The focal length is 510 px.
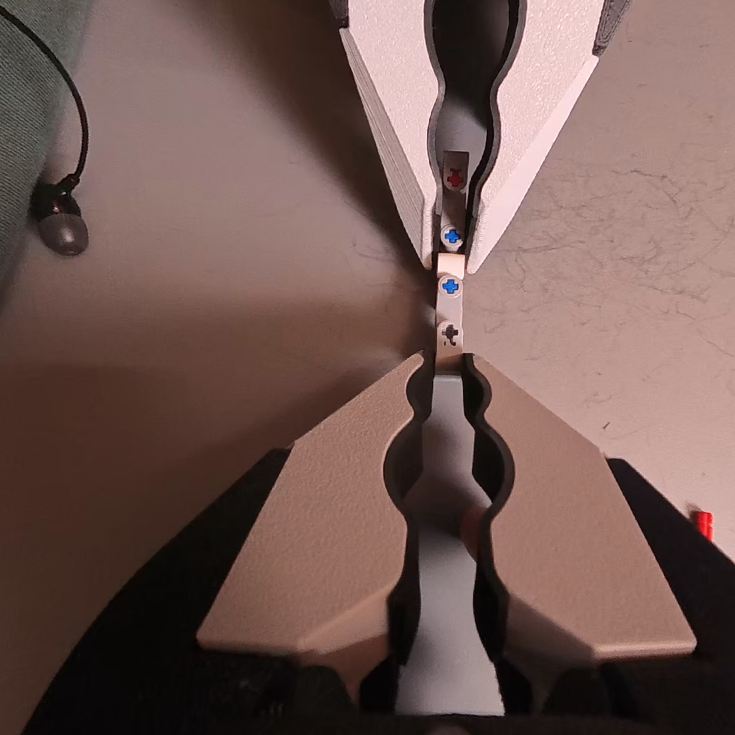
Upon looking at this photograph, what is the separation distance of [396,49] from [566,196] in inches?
3.06

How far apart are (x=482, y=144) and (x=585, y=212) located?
43 mm

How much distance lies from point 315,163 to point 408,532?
143 mm

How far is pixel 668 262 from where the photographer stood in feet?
0.532

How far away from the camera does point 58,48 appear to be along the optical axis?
0.190 metres

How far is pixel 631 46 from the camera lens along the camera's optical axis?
7.26 inches

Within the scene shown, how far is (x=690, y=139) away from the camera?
173mm

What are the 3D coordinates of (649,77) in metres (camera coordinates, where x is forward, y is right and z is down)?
(0.181, 0.107, -0.108)

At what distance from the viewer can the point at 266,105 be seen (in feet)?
0.624

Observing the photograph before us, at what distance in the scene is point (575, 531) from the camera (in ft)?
0.238

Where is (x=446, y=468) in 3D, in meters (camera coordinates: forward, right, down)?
(0.153, 0.026, 0.031)

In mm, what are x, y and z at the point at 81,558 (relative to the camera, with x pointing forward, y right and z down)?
(157, -78, 55)

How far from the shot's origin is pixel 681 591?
0.061m

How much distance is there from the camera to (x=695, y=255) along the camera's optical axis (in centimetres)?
16.2

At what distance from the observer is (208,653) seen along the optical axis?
0.065m

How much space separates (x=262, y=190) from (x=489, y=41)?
0.100 metres
